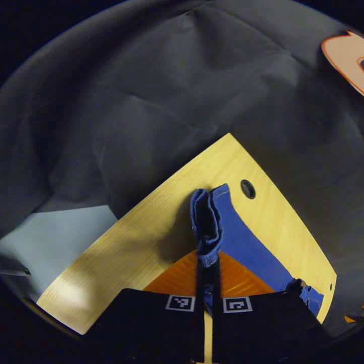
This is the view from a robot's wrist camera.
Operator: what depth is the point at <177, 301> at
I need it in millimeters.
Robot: 63 mm
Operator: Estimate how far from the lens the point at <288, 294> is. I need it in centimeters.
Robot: 5.1 cm
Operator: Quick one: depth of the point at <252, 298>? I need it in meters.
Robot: 0.057 m
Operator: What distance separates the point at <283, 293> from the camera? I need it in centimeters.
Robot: 5.3 cm
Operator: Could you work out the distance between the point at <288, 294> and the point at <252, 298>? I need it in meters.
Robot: 0.020 m
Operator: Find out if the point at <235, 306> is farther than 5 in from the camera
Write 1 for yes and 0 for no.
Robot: 0
